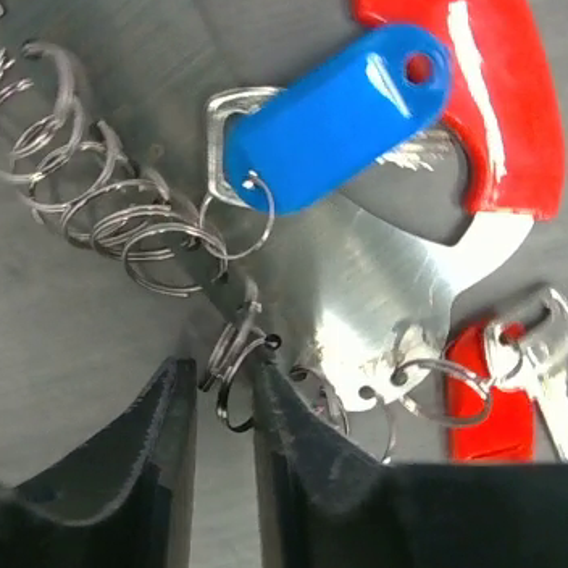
Input: From this photo, how wide is the blue tag at x=381, y=92? Tell me briefly.
Output: I'd estimate 22 mm.
Input: How long is the blue tag at x=381, y=92? Tell me briefly.
Output: I'd guess 51 mm.
Input: Of the two, the blue tag at x=381, y=92 and the red-tagged key at x=505, y=436, which one is farther back? Tell me briefly.
Output: the red-tagged key
